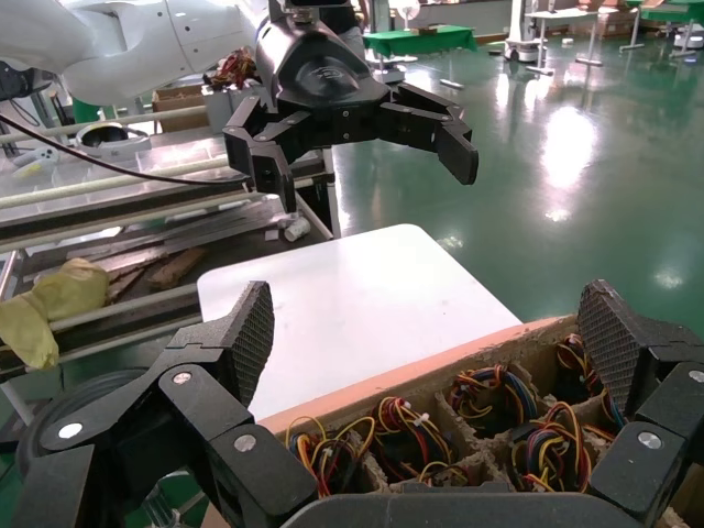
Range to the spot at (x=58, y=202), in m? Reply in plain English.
The distance from the camera to the spot at (x=58, y=202) is 1.34 meters.

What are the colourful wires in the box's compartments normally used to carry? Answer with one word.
Electricity

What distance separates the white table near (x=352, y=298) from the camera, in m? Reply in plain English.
The camera is separated from the white table near (x=352, y=298) by 1.04 meters.

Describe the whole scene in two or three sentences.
Black gripper fingers frame a divided cardboard box holding bundles of colourful wires, next to a blank white surface. Another black gripper on a white robot arm hangs above, with a cluttered metal rack on the left. Behind them is a shiny green floor with a few tables in the background.

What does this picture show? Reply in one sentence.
It shows an indoor workspace with a green floor, where robot grippers are positioned around a white surface and a compartmented box of coiled wires.

